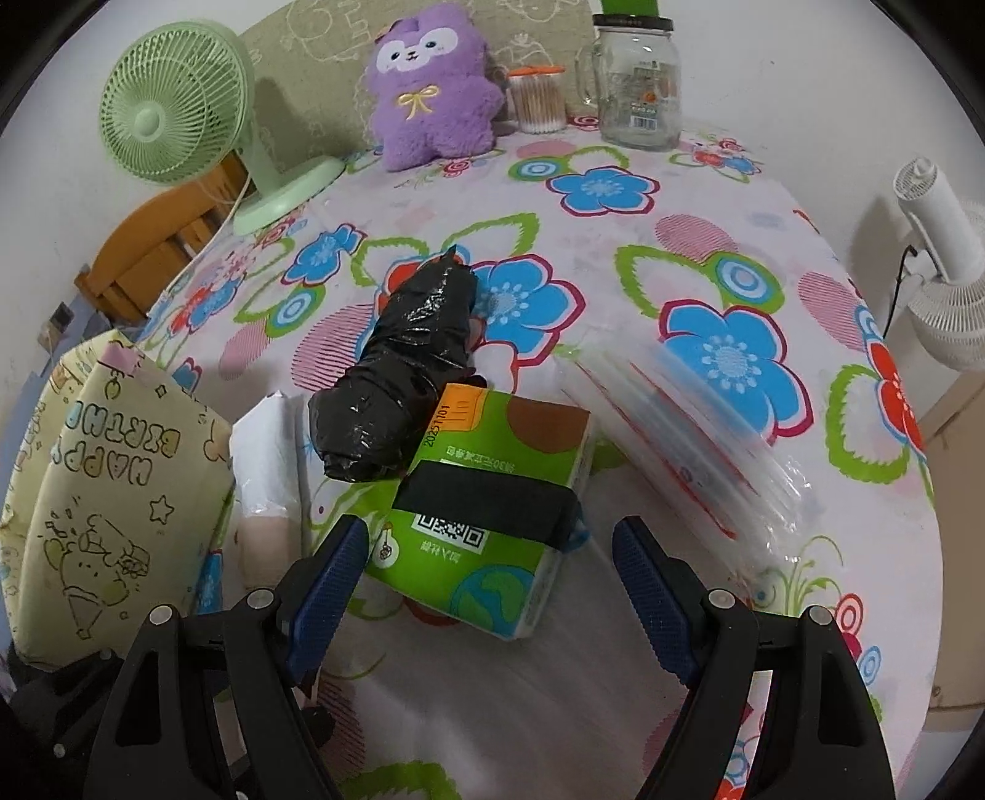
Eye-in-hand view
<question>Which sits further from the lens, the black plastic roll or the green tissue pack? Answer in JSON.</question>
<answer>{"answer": "black plastic roll"}</answer>
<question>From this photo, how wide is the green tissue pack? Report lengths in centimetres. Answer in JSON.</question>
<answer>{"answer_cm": 5.4}</answer>
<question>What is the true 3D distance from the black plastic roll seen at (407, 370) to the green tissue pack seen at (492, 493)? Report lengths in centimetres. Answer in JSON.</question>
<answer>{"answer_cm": 5.8}</answer>
